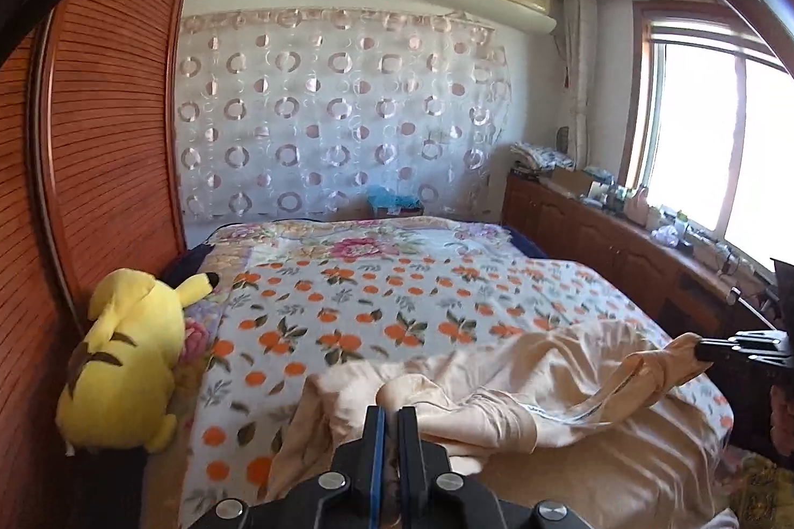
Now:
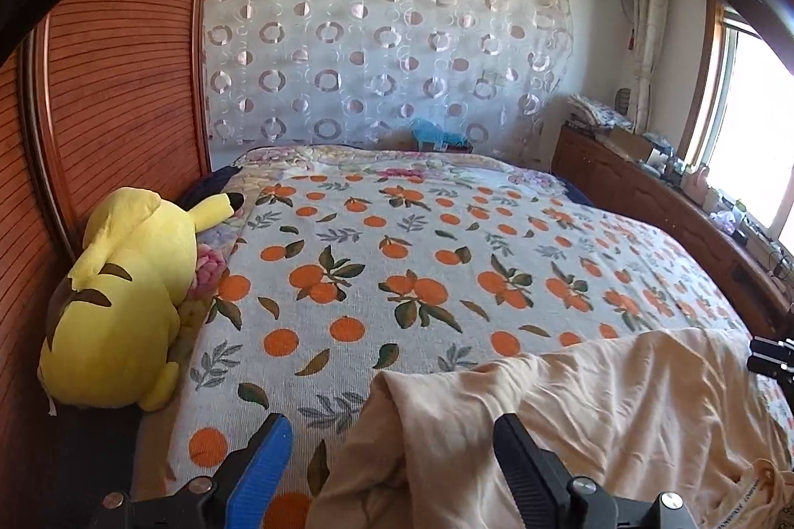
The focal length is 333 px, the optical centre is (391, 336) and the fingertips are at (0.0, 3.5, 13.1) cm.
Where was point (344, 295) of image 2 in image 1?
[293, 349]
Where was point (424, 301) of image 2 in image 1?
[345, 348]
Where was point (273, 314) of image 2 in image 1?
[249, 363]
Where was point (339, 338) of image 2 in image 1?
[290, 374]
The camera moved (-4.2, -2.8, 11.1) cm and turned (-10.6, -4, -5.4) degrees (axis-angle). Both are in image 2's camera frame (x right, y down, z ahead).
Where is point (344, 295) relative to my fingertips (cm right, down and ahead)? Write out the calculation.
Match in image 1: (293, 349)
Lens distortion: too large to triangulate
Estimated depth ≈ 20.4 cm
Right of the camera = (x - centre x) * depth / focal length = (344 - 391) * 20.4 / 333 = -2.9 cm
Down from the camera = (y - centre y) * depth / focal length = (295 - 336) * 20.4 / 333 = -2.5 cm
Offset = (right, down, depth) - fingertips = (-2.9, -2.5, 20.4) - (0.0, 3.5, 13.1) = (-2.9, -6.0, 7.3) cm
If I closed now, would that point be between the fingertips? no
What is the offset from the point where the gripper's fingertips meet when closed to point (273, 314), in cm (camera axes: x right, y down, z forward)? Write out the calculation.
Match in image 1: (249, 363)
Lens distortion: too large to triangulate
Estimated depth ≈ 18.8 cm
Right of the camera ≈ -7.0 cm
Down from the camera ≈ -1.3 cm
Offset = (right, down, depth) - fingertips = (-7.0, -1.3, 18.8) - (0.0, 3.5, 13.1) = (-7.0, -4.8, 5.7) cm
If I closed now, would that point be between the fingertips? no
